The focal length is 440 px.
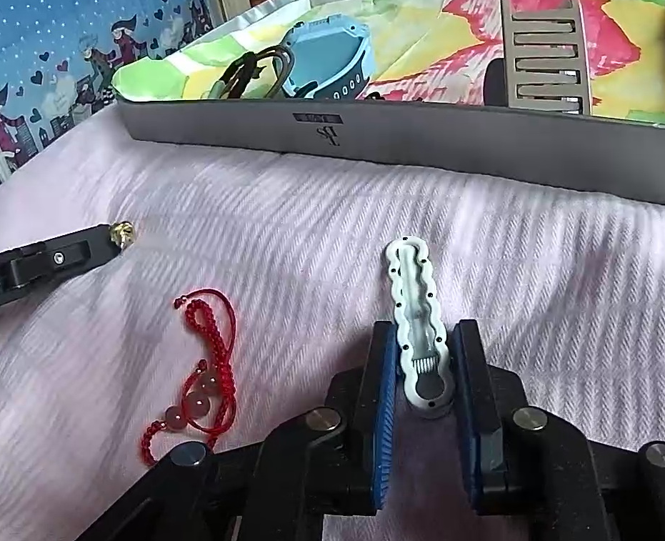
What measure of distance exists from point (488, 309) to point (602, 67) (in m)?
0.182

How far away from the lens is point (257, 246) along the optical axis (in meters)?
0.154

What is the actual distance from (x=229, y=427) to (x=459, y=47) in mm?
253

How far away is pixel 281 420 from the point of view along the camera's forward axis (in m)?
0.115

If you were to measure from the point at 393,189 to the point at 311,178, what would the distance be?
0.039m

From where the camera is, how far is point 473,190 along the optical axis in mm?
140

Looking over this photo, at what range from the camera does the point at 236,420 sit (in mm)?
120

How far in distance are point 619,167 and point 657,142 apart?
0.052 feet

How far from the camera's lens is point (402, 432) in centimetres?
10.1

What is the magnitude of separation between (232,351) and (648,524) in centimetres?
11.8

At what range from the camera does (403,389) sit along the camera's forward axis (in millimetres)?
106

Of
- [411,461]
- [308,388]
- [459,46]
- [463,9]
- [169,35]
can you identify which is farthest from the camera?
[169,35]

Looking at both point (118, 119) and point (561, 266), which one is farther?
point (118, 119)

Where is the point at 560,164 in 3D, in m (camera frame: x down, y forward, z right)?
(-0.034, 0.127, 0.074)

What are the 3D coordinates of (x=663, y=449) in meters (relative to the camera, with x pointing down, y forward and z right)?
(0.035, 0.057, 0.056)

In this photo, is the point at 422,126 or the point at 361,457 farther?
the point at 422,126

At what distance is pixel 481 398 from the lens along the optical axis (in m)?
0.081

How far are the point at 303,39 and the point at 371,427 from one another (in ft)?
0.666

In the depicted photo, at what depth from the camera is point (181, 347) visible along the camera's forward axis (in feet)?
0.461

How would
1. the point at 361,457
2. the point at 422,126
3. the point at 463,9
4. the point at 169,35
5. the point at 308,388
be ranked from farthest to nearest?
the point at 169,35, the point at 463,9, the point at 422,126, the point at 308,388, the point at 361,457

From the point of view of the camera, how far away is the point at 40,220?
0.210 meters

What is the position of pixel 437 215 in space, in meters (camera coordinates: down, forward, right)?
(-0.017, 0.137, 0.033)
